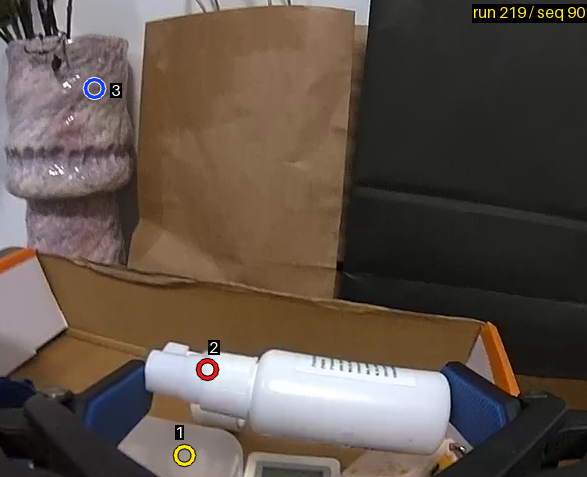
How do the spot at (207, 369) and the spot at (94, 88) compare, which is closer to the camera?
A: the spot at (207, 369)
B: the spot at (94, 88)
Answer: A
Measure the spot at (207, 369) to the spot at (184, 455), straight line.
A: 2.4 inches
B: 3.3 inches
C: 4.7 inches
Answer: B
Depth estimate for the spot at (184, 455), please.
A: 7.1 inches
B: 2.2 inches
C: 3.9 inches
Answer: A
